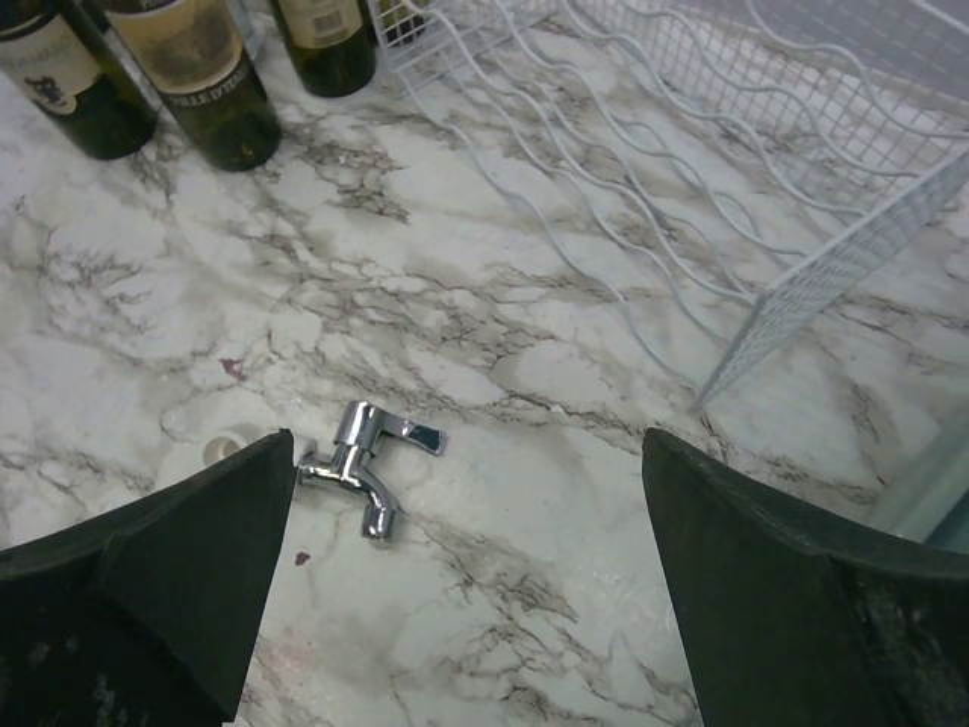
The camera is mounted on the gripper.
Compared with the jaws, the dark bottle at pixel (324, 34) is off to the left.
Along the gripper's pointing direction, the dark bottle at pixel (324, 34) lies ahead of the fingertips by 16.7 inches.
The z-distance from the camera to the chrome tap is 14.7 inches.
